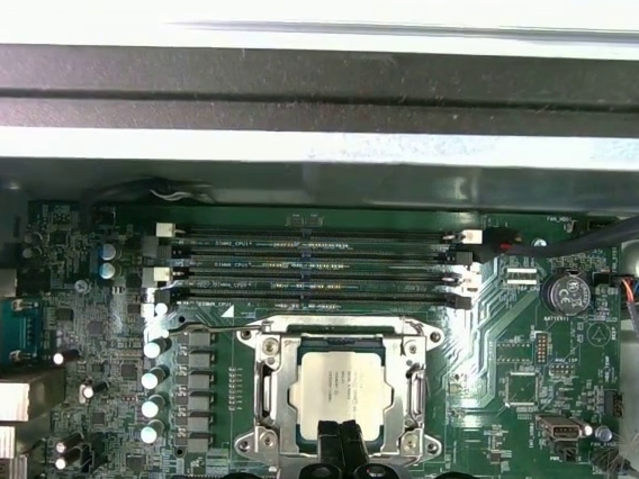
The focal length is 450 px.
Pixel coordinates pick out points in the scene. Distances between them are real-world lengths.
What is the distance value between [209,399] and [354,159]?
177 mm

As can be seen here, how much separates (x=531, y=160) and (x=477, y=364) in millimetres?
169

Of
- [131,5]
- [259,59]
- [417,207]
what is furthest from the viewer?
[131,5]

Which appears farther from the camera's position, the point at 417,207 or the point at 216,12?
the point at 216,12

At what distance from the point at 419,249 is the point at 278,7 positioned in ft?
0.521

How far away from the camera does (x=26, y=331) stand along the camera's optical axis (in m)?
0.212

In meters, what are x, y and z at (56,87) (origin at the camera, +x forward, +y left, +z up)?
(0.075, 0.044, 0.026)

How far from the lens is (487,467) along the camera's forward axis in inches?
8.60

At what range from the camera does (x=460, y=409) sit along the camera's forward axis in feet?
0.720

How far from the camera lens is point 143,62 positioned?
75mm

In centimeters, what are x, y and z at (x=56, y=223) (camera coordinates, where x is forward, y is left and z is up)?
(22.1, 13.1, 0.8)

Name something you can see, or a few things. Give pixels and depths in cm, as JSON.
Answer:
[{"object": "cpu cover", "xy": [266, 395], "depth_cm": 21.4}]

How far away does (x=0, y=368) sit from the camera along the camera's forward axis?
20.4 centimetres

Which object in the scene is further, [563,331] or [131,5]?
[131,5]

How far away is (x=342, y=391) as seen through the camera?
211mm

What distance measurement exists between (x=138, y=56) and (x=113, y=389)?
192 millimetres

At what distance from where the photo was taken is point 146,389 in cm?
21.7

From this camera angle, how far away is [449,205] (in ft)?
0.667
